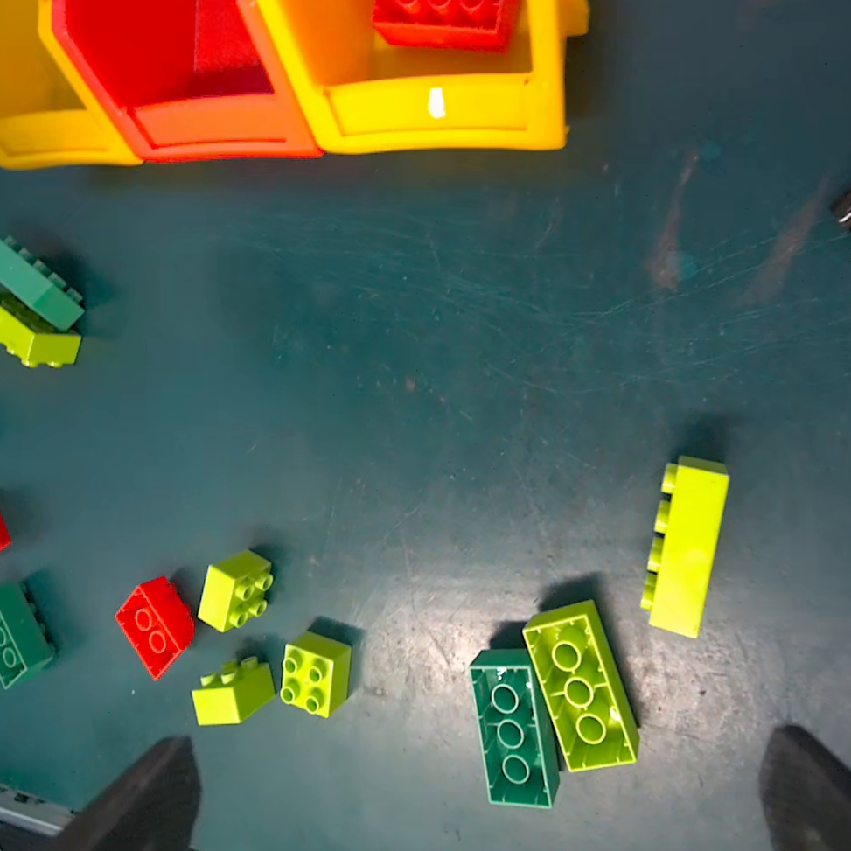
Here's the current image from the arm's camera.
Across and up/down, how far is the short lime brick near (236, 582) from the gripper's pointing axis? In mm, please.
Left: 119 mm, then down: 129 mm
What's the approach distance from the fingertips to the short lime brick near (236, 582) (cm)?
19.5 cm
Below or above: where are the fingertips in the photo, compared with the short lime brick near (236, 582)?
Below
